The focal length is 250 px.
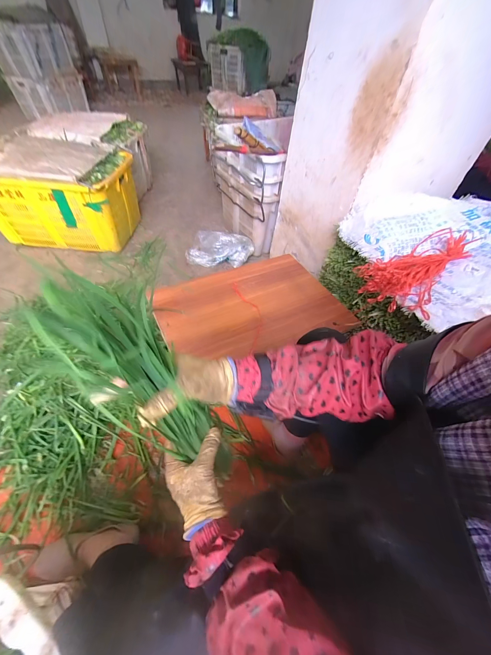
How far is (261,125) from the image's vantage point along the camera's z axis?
1.449 meters

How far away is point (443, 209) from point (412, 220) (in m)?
0.181

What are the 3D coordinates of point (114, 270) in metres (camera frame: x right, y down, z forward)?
(-0.716, -0.310, 1.346)

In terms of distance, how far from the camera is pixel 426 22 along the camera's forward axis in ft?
1.890

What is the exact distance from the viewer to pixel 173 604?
11.85 inches

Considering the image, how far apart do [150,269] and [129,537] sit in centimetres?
116.5

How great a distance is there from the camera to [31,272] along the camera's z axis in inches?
55.58

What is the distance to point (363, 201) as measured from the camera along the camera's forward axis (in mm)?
862

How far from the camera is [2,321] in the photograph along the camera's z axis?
1062mm

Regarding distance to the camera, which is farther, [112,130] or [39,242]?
[112,130]

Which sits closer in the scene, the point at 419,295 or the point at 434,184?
the point at 419,295

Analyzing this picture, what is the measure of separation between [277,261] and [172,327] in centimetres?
47.5

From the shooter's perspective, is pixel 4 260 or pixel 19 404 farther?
pixel 4 260

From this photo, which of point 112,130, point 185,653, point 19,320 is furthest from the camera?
point 112,130

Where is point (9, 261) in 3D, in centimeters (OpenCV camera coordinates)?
(-136.0, -37.8, 141.8)

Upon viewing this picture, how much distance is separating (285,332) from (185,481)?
45.6cm

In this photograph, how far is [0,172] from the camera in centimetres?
111.7

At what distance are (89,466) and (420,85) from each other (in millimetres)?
1406

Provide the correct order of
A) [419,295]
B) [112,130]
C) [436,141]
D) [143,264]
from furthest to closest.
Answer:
[112,130] > [143,264] > [436,141] > [419,295]

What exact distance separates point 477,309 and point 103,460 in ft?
3.683

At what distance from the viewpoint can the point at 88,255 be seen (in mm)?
1394

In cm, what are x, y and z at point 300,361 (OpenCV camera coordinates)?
(7.8, 4.8, 34.7)

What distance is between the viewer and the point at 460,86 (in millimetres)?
796
